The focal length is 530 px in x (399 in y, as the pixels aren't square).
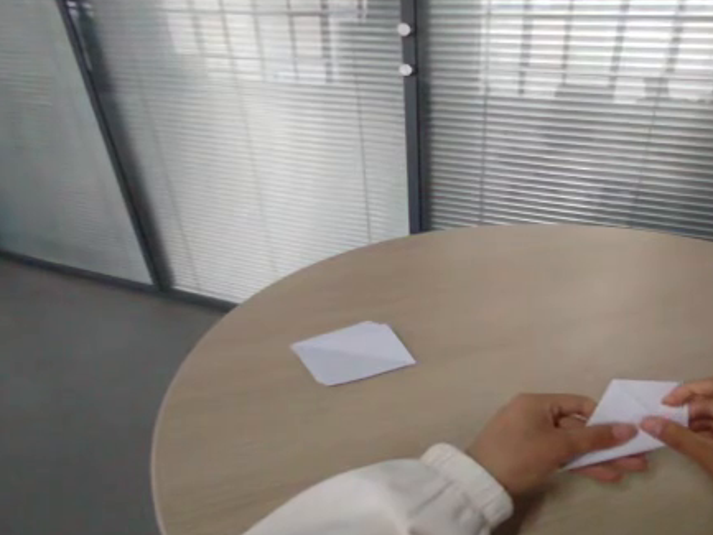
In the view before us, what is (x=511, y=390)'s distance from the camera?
1.506ft

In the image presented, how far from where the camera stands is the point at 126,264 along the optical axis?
2.605 meters

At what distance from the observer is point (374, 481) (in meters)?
0.306

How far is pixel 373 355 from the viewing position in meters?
0.534

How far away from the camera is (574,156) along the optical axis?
110.1cm

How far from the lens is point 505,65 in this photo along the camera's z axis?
725.0 centimetres

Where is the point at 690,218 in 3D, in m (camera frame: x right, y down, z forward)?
(0.743, -0.145, 1.036)

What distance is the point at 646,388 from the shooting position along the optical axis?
328 mm

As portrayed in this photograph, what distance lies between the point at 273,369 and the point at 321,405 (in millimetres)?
82

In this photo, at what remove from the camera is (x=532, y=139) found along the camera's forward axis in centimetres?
114.1

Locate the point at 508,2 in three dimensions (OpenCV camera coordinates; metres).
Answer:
(1.984, -4.753, 6.591)

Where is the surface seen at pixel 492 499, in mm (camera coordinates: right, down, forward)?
(76, 171, 293)

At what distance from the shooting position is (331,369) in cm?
52.1
